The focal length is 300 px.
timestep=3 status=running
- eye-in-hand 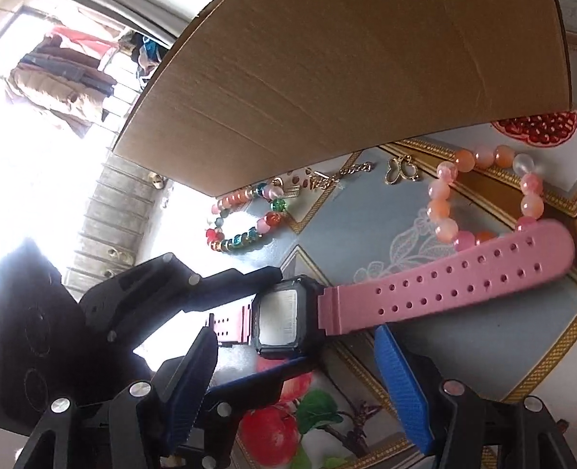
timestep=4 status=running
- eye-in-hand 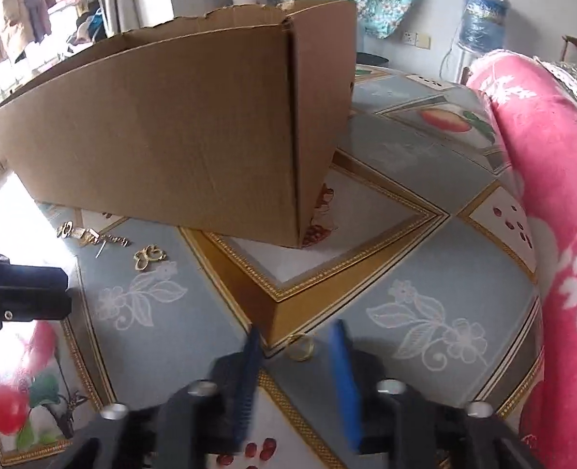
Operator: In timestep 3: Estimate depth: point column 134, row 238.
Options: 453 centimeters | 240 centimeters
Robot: 240 centimeters
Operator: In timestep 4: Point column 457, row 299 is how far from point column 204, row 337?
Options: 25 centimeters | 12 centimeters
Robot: 12 centimeters
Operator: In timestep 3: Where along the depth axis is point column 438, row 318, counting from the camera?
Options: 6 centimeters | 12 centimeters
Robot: 12 centimeters
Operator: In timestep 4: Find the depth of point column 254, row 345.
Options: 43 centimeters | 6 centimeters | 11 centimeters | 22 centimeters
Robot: 11 centimeters
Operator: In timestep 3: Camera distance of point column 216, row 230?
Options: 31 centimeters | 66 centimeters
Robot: 31 centimeters
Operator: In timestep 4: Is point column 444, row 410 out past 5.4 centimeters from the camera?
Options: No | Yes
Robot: Yes
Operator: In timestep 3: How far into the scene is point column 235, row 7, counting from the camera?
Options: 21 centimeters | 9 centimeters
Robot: 9 centimeters
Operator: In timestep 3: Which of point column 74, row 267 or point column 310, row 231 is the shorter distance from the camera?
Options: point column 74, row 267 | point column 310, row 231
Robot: point column 310, row 231
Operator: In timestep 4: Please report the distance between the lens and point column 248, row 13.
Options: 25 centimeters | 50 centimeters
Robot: 25 centimeters
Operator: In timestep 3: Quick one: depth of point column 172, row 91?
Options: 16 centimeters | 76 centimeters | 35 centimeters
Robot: 16 centimeters
